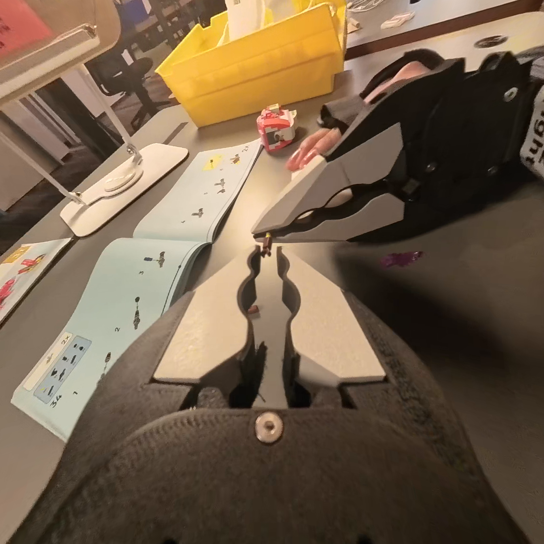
Which is the more faraway one, pixel column 455, row 176 or pixel column 205, row 118?
[A] pixel column 205, row 118 [B] pixel column 455, row 176
Answer: A
Which is the more faraway one, pixel column 184, row 236 or pixel column 429, row 168?
[A] pixel column 429, row 168 [B] pixel column 184, row 236
Answer: B
Which is the more faraway one, pixel column 329, row 21 or pixel column 105, row 201?
[A] pixel column 329, row 21 [B] pixel column 105, row 201
Answer: B
